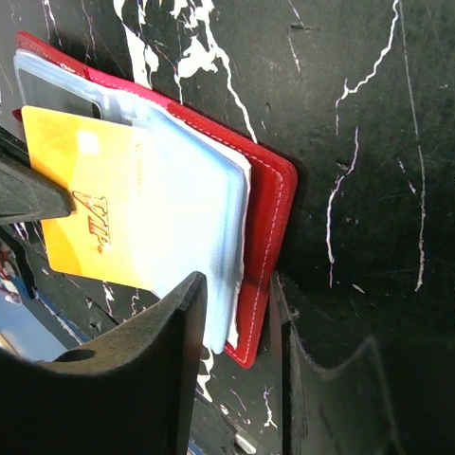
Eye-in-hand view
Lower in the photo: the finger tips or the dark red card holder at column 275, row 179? The finger tips
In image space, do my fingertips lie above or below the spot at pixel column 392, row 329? Above
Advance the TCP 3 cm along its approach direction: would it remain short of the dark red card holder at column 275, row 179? No
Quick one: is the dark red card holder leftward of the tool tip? No
